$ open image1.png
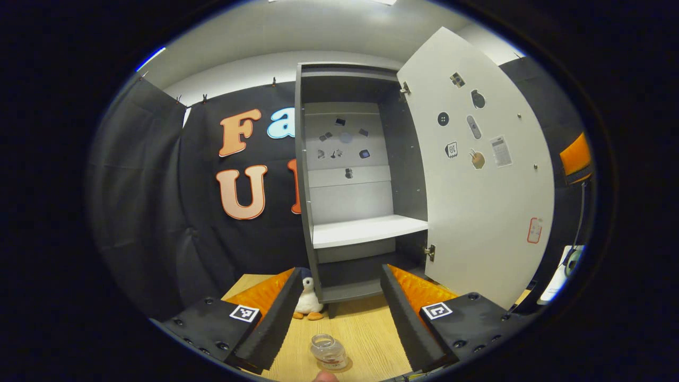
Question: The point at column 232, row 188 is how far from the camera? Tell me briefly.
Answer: Close to 81.6 centimeters.

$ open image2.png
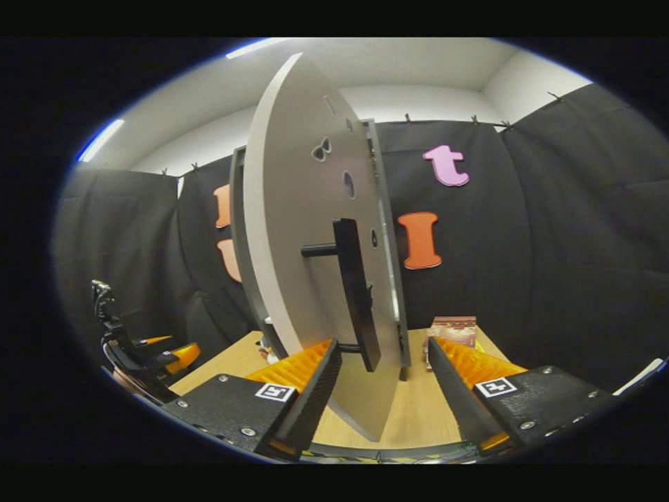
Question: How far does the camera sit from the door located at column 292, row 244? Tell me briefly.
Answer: 14.4 centimeters, roughly.

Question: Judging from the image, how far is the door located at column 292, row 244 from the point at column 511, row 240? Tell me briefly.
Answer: Roughly 87.8 centimeters in a straight line.

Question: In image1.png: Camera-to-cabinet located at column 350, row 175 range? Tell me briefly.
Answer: Looks like 72.7 centimeters.

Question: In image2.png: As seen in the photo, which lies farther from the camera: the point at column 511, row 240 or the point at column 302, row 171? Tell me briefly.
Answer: The point at column 511, row 240, I'd say.

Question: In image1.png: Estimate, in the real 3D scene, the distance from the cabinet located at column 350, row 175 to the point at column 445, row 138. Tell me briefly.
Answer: Just about 44.0 centimeters.

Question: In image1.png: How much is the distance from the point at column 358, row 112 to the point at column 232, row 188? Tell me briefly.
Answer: Roughly 80.8 centimeters.

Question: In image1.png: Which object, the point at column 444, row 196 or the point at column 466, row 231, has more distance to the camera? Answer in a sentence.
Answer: The point at column 444, row 196 is deeper.

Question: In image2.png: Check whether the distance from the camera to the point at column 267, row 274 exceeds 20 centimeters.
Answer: No.

